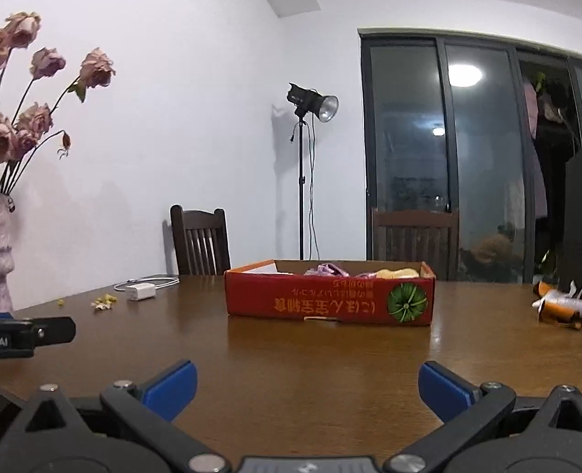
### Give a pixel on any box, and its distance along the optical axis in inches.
331,299, 19.1 in

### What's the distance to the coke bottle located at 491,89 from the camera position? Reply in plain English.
I can't tell, because I don't see any coke bottle.

